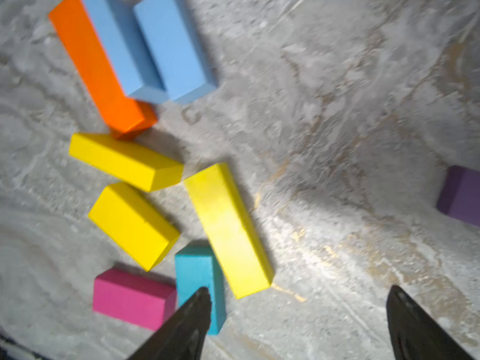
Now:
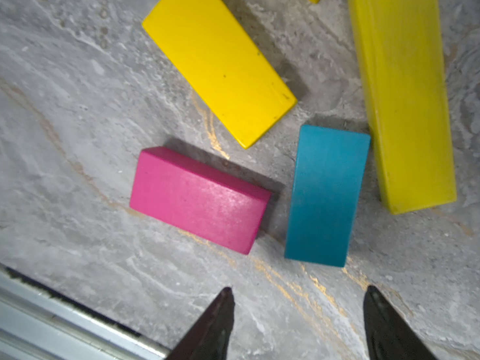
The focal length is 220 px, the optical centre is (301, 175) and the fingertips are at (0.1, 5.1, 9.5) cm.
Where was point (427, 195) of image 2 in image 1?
[253, 286]
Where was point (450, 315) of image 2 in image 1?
[309, 359]
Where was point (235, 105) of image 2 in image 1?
[138, 249]
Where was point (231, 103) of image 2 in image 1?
[136, 248]
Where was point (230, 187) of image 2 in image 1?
[148, 292]
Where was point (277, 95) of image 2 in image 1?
[158, 241]
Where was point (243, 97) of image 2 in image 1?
[142, 244]
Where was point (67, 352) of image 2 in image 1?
out of view
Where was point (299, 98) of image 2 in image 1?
[181, 232]
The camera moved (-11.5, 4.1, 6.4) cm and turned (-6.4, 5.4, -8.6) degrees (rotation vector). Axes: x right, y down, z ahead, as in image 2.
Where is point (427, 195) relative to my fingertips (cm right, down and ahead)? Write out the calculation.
In image 1: (253, 286)
Lens distortion: small
With the camera's turn undone = (253, 286) rotated by (6.4, -5.4, 8.6) degrees = (219, 250)
Shift in x = 219 - 427 = -208 px
Pixels from centre = 219 - 301 = -82 px
Depth = (focal length * move right - pixels from centre * move ahead) / shift = (220 * (-11.5) - (-82) * 6.4) / (-208) = (-2530 - (-524.8)) / (-208) = -2005.2 / (-208) = 9.6 cm
Right of the camera = (x - centre x) * depth / focal length = (427 - 301) * 9.6 / 220 = 5.5 cm
Down from the camera = (y - centre y) * depth / focal length = (195 - 175) * 9.6 / 220 = 0.9 cm
Offset = (right, down, depth) - fingertips = (5.5, 0.9, 9.6) - (0.1, 5.1, 9.5) = (5.4, -4.2, 0.1) cm
Would closing now pinch that exact spot? no
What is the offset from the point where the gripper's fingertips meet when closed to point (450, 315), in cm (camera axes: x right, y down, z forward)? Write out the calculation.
In image 1: (309, 359)
Lens distortion: small
With the camera's turn undone = (309, 359) rotated by (6.4, -5.4, 8.6) degrees = (265, 319)
Shift in x = 265 - 450 = -185 px
Pixels from centre = 265 - 301 = -36 px
Depth = (focal length * move right - pixels from centre * move ahead) / shift = (220 * (-11.5) - (-36) * 6.4) / (-185) = (-2530 - (-230.4)) / (-185) = -2299.6 / (-185) = 12.4 cm
Right of the camera: about 8.4 cm
Down from the camera: about 7.4 cm
Offset = (right, down, depth) - fingertips = (8.4, 7.4, 12.4) - (0.1, 5.1, 9.5) = (8.3, 2.3, 2.9) cm
Would closing now pinch that exact spot? no
